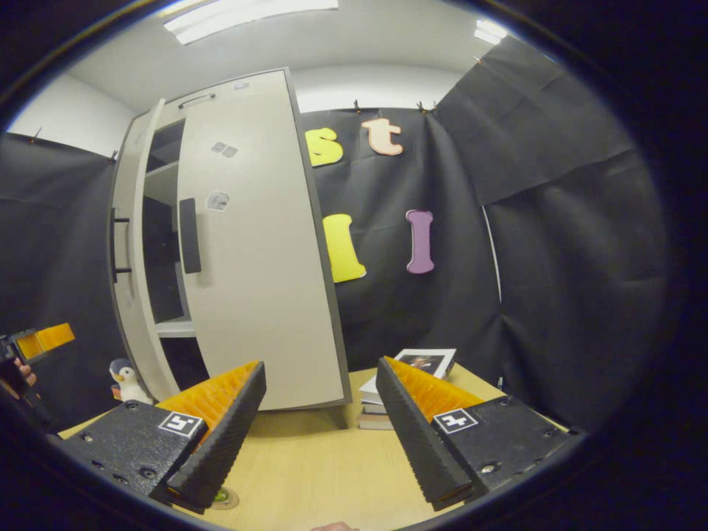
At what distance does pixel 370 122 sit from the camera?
1.005 meters

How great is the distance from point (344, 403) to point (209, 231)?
470mm

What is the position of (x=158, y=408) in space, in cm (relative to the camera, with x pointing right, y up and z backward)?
(-7.5, -6.7, -5.3)

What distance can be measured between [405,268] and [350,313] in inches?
11.93

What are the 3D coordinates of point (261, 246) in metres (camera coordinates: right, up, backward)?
(-0.157, 0.037, -0.380)

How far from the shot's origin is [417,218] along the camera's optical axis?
949mm

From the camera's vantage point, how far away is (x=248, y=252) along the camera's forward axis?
372 mm

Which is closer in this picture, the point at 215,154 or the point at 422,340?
the point at 215,154

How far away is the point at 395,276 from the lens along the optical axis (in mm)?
941

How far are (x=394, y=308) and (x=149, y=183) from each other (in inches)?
39.27

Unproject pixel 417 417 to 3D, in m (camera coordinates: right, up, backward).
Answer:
(0.030, -0.072, -0.079)

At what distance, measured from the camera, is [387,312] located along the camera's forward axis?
0.952m

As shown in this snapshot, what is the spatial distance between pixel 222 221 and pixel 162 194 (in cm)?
41.8

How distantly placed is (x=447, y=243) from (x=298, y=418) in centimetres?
90.6

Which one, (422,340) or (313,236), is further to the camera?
(422,340)

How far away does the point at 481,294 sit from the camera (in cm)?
94.1

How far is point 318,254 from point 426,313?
718 millimetres

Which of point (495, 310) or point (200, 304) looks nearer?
point (200, 304)

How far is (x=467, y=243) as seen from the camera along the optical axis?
37.25 inches

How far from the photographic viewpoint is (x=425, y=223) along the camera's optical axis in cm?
95.1

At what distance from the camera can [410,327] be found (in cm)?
96.6
